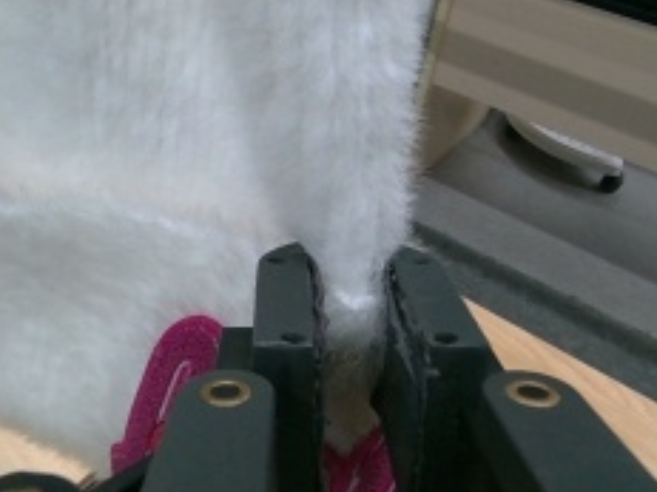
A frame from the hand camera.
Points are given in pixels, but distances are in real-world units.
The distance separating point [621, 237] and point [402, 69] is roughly 1735 millimetres.
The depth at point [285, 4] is 93 millimetres.
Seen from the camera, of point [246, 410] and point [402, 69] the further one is point [402, 69].
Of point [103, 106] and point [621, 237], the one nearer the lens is point [103, 106].
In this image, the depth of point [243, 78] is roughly 103 millimetres.
